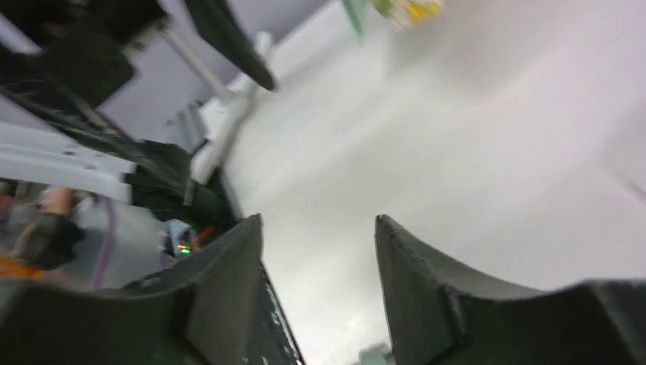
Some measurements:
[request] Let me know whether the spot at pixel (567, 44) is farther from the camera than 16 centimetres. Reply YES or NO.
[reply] YES
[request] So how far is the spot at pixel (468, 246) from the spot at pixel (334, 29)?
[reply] ~46.3 centimetres
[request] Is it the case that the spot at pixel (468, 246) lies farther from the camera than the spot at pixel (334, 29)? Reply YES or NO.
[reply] NO
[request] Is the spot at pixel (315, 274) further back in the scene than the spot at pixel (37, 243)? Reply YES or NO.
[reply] NO
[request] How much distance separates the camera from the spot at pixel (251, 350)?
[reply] ~38.6 centimetres
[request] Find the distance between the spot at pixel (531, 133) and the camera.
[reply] ~35.9 centimetres
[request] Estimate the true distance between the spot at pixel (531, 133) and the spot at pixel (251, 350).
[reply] ~40.3 centimetres
